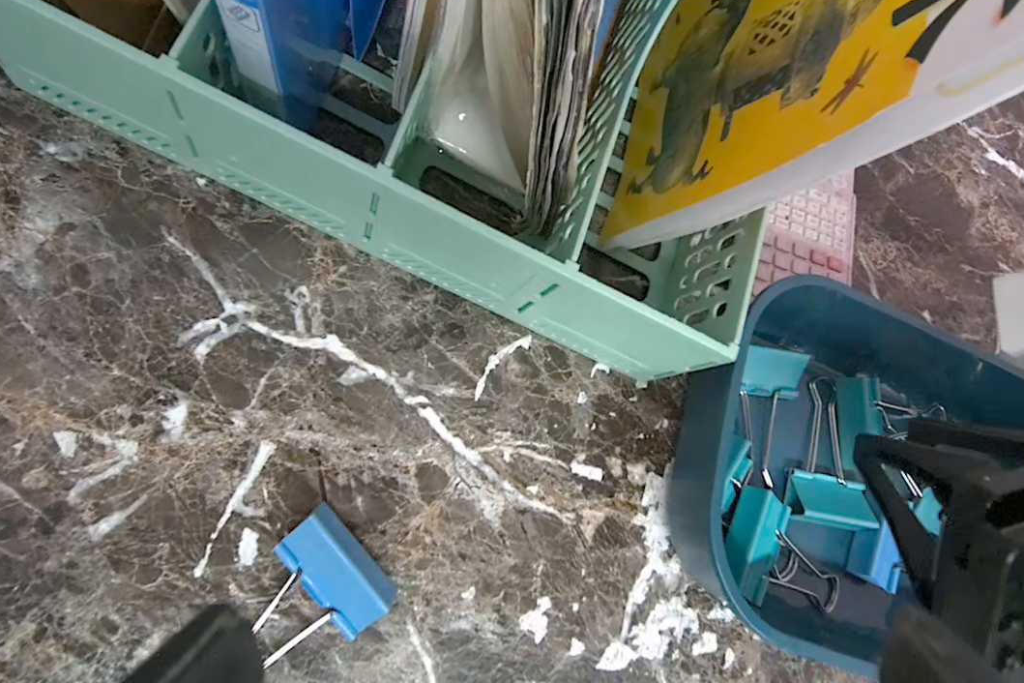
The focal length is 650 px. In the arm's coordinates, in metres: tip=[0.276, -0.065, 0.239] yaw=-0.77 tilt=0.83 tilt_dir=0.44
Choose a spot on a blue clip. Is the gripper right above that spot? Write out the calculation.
Blue clip: at (347, 584)
Where the gripper would land: (385, 535)
Offset right in the picture ≈ -0.016 m
Offset up in the picture ≈ -0.017 m
Picture right, in the arm's axes = (cos(yaw), sin(yaw)) = (cos(-0.77), sin(-0.77)) = (0.718, -0.696)
Picture up, in the arm's axes = (-sin(yaw), cos(yaw)) = (0.696, 0.718)
Move = offset right × picture right + offset up × picture up = -0.016 × (0.718, -0.696) + (-0.017) × (0.696, 0.718) = (-0.023, -0.001) m
Goal = tip + move = (0.276, -0.065) + (-0.023, -0.001) = (0.253, -0.066) m
Distance to move = √((-0.023)² + (-0.001)²) = 0.023 m
Lined up (within 0.02 m)? 0.023 ≥ 0.02, so no
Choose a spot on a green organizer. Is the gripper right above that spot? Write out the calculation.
Green organizer: at (644, 311)
Where the gripper would land: (385, 535)
Offset right in the picture ≈ 0.089 m
Offset up in the picture ≈ 0.085 m
Picture right, in the arm's axes = (cos(yaw), sin(yaw)) = (cos(-0.77), sin(-0.77)) = (0.718, -0.696)
Picture up, in the arm's axes = (-sin(yaw), cos(yaw)) = (0.696, 0.718)
Move = offset right × picture right + offset up × picture up = 0.089 × (0.718, -0.696) + 0.085 × (0.696, 0.718) = (0.123, -0.001) m
Goal = tip + move = (0.276, -0.065) + (0.123, -0.001) = (0.399, -0.066) m
Distance to move = √(0.123² + (-0.001)²) = 0.123 m
Lined up (within 0.02 m)? 0.123 ≥ 0.02, so no
